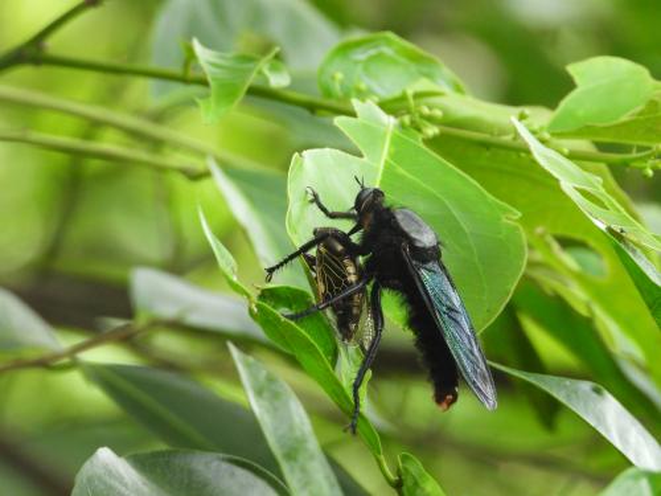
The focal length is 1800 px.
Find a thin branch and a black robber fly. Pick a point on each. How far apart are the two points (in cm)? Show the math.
Thin branch: at (335, 106), depth: about 28.8 cm
Black robber fly: at (421, 292), depth: about 27.4 cm
Gap across the image: about 3.2 cm
Depth gap = 28.8 - 27.4 = 1.4 cm
Straight-line distance = sqrt(gap across the image^2 + depth gap^2) = sqrt(3.2^2 + 1.4^2) = 3.5 cm
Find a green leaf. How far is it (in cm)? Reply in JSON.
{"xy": [425, 195], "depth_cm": 26.3}
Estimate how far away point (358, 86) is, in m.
0.29
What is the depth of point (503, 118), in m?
0.28
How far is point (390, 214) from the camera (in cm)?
27.6
